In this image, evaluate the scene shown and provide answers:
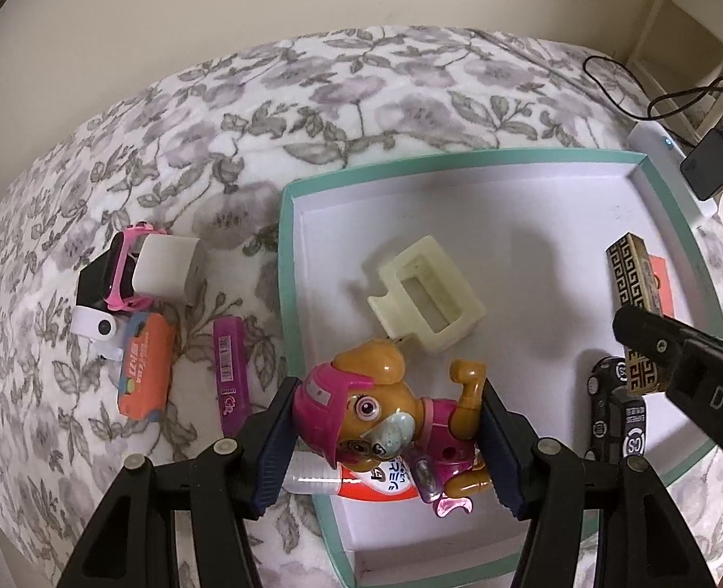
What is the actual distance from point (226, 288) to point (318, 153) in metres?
0.113

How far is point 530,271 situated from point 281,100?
0.838 feet

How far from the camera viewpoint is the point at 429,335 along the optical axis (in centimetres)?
14.5

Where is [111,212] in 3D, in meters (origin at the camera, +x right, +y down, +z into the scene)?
(-0.245, -0.080, 0.238)

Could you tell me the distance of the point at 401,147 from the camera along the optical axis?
212mm

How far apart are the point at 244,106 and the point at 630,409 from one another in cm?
37.9

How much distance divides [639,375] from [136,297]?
28.5cm

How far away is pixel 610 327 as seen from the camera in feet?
0.516

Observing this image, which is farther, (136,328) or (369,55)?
(369,55)

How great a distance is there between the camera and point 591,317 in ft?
0.529

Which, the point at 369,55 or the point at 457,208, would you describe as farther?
the point at 369,55

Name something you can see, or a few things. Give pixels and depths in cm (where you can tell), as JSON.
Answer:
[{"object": "red-labelled tube", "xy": [375, 482], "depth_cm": 11.0}, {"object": "green-rimmed white tray", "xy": [288, 276], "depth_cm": 16.6}, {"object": "magenta stick", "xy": [227, 366], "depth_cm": 16.8}, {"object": "cream plastic holder", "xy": [427, 297], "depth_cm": 15.1}, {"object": "pink band", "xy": [120, 276]}, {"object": "pink-and-tan toy dog", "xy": [385, 413], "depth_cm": 8.9}]

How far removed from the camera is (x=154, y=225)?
0.223m

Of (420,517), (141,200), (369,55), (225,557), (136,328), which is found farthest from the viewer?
(369,55)

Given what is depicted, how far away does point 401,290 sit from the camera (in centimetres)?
15.4

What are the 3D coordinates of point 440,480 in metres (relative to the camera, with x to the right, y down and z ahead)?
(0.026, 0.063, 0.093)

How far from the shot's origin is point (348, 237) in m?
0.194

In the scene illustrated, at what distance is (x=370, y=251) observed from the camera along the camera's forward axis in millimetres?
190
